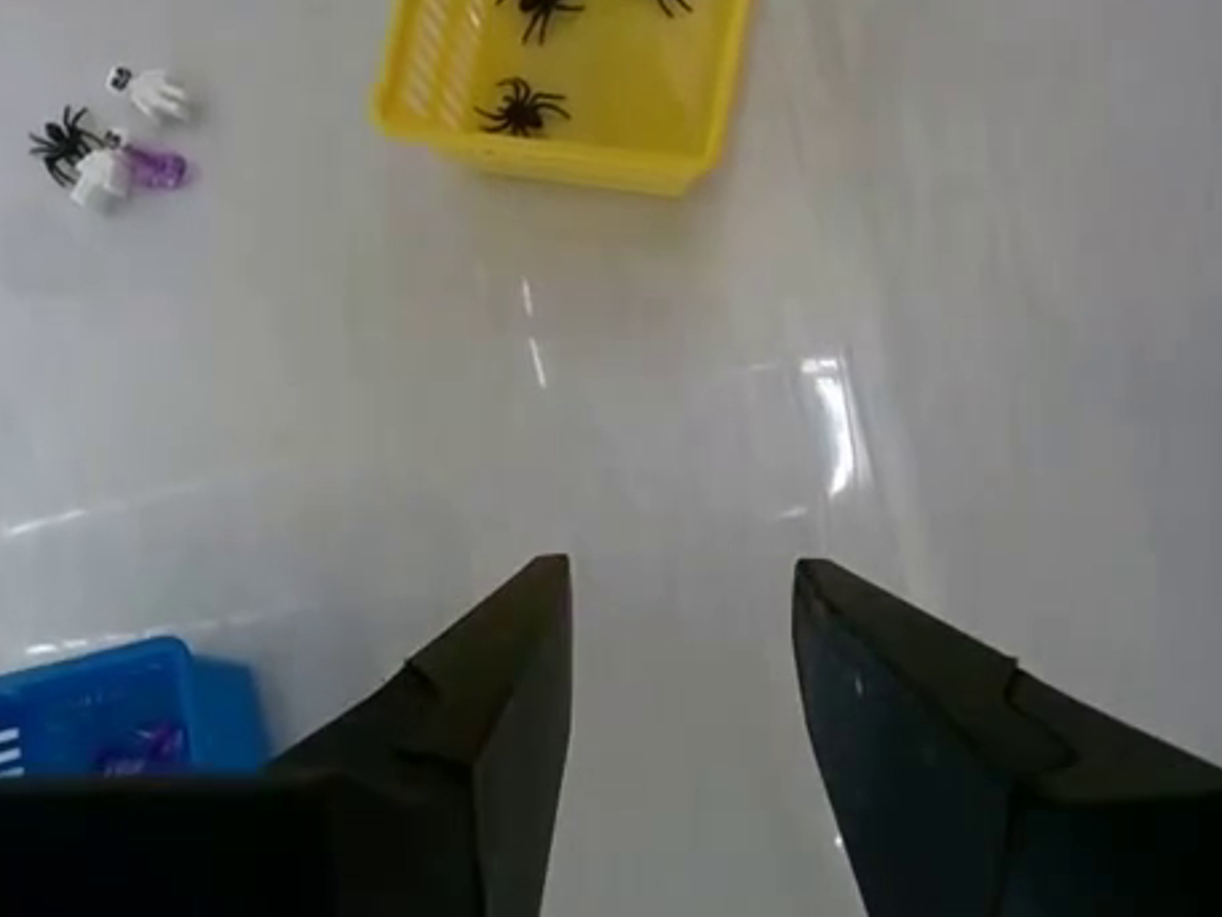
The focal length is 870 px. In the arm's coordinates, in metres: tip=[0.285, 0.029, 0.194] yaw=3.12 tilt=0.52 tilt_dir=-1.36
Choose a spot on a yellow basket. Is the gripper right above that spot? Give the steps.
Yellow basket: at (643, 65)
Going straight down, the gripper lands at: (713, 585)
Offset right in the image ≈ -0.021 m
Offset up in the image ≈ 0.192 m
Image right, in the arm's axes = (cos(yaw), sin(yaw)) = (cos(3.12), sin(3.12)) = (-1.000, 0.022)
Image up, in the arm's axes = (-sin(yaw), cos(yaw)) = (-0.022, -1.000)
Move = offset right × image right + offset up × image up = -0.021 × (-1.000, 0.022) + 0.192 × (-0.022, -1.000) = (0.017, -0.192) m
Target = tip + move = (0.285, 0.029) + (0.017, -0.192) = (0.302, -0.163) m
Length of the move = √(0.017² + (-0.192)²) = 0.193 m
Lined up (within 0.02 m)? 0.193 ≥ 0.02, so no
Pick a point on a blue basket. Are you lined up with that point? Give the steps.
Blue basket: at (145, 707)
Going straight down, the gripper lands at: (713, 585)
Offset right in the image ≈ -0.207 m
Offset up in the image ≈ -0.043 m
Image right, in the arm's axes = (cos(yaw), sin(yaw)) = (cos(3.12), sin(3.12)) = (-1.000, 0.022)
Image up, in the arm's axes = (-sin(yaw), cos(yaw)) = (-0.022, -1.000)
Move = offset right × image right + offset up × image up = -0.207 × (-1.000, 0.022) + (-0.043) × (-0.022, -1.000) = (0.208, 0.038) m
Target = tip + move = (0.285, 0.029) + (0.208, 0.038) = (0.493, 0.067) m
Length of the move = √(0.208² + 0.038²) = 0.211 m
Lined up (within 0.02 m)? 0.211 ≥ 0.02, so no
